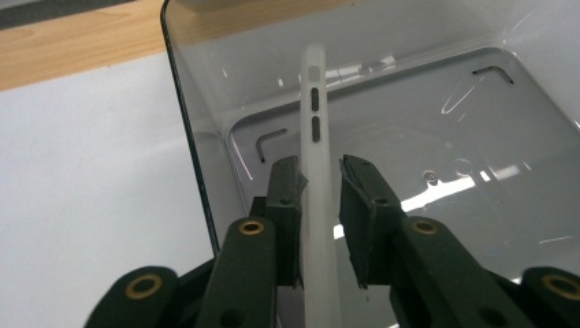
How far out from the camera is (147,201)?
0.589 ft

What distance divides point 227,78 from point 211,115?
0.034 metres

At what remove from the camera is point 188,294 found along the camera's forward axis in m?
0.061

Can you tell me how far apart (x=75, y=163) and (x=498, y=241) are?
10.28 inches

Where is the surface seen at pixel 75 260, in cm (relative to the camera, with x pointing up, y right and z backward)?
(-5.4, -12.1, -16.6)

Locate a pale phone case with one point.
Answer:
(313, 82)

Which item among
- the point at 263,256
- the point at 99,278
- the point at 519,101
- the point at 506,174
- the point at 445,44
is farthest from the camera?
the point at 445,44

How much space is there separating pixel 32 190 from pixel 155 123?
0.274 feet

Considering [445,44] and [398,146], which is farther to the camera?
[445,44]

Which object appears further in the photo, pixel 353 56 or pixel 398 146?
pixel 353 56

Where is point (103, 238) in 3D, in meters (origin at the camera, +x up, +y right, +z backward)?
(-0.043, -0.109, -0.171)

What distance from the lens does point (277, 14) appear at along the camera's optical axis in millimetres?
242

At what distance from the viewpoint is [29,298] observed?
158 millimetres

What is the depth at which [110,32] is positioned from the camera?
26.6 centimetres

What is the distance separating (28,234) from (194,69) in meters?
0.148

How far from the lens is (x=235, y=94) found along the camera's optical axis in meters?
0.211

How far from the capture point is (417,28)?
0.768ft

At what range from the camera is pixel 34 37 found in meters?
0.264
